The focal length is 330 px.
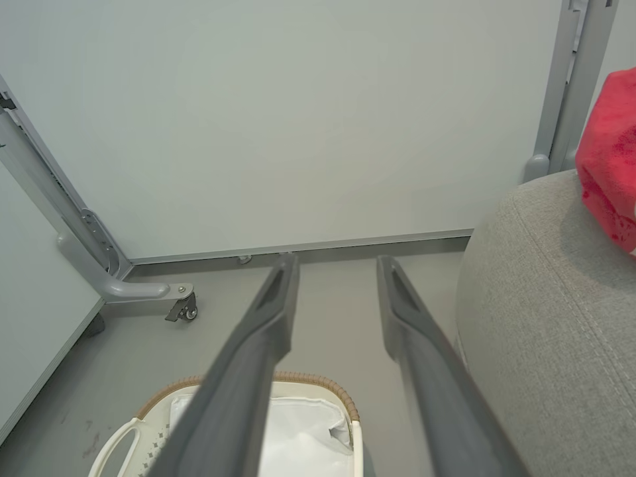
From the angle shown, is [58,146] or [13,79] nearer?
[13,79]

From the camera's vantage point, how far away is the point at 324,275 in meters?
0.777

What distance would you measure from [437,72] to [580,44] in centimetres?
21.7

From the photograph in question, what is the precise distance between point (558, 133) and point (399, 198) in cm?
30.0

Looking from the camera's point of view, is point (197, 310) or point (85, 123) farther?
point (197, 310)

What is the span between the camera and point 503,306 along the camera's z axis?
295mm

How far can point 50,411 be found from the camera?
62.8cm

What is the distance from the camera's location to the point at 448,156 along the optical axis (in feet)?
1.970

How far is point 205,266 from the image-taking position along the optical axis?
35.18 inches

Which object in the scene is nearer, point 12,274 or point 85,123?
point 12,274

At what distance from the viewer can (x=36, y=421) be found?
616mm

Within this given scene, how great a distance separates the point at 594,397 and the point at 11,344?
30.83 inches

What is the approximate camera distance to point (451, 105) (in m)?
0.546

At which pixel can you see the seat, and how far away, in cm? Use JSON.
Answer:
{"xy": [564, 344], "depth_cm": 22.4}

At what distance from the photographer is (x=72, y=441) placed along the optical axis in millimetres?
569

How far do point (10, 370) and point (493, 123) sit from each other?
3.050 feet

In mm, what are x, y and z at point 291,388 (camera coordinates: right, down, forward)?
(-34, 199, 429)

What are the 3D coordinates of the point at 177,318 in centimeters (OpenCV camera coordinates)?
(-32.4, 18.8, 75.7)
